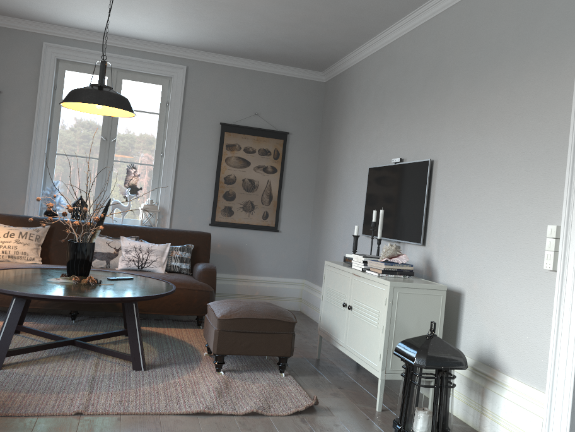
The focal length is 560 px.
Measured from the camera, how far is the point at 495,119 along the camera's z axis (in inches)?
129

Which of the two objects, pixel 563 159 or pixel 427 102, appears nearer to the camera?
pixel 563 159

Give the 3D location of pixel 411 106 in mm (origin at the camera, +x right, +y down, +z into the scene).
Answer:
(966, -853, 4335)

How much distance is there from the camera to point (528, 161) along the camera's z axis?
9.77ft

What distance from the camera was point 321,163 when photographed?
20.8 feet

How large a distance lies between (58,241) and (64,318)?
766 millimetres

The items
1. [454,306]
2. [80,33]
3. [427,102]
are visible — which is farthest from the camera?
[80,33]

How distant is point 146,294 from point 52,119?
304cm

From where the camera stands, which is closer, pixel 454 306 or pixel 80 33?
pixel 454 306

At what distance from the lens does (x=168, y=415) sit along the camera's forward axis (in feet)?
9.48

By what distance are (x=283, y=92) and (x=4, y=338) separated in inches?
158

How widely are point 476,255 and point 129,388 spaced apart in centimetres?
216

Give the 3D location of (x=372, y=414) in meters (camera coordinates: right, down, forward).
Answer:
(0.49, 1.13, 3.22)

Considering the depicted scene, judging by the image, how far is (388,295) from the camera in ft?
10.7

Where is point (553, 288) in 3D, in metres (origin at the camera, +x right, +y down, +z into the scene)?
(1.29, 0.35, 2.72)

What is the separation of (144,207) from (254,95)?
5.69 feet

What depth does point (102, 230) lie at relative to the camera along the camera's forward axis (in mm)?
5284

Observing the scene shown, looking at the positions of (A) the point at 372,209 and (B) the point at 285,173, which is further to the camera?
(B) the point at 285,173

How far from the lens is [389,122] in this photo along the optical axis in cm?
469

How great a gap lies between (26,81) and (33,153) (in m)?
0.72

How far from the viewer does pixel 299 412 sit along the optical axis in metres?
3.13

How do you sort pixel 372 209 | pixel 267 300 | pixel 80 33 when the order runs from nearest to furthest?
pixel 372 209, pixel 80 33, pixel 267 300

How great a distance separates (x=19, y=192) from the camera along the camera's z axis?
564 centimetres
